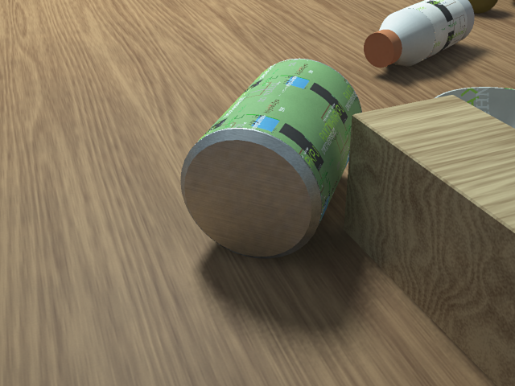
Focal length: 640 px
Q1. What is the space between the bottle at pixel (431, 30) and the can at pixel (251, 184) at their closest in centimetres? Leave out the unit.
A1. 16.6

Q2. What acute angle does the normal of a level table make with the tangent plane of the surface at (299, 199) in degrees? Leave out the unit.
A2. 0

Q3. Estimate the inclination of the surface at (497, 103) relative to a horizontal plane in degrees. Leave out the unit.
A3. 73

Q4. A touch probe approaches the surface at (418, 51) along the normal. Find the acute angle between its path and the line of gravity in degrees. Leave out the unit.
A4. 79

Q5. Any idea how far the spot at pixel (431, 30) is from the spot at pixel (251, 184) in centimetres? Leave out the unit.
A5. 32.2

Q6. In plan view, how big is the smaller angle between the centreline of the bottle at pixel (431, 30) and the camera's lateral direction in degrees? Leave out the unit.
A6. 48

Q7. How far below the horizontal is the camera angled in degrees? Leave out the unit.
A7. 31

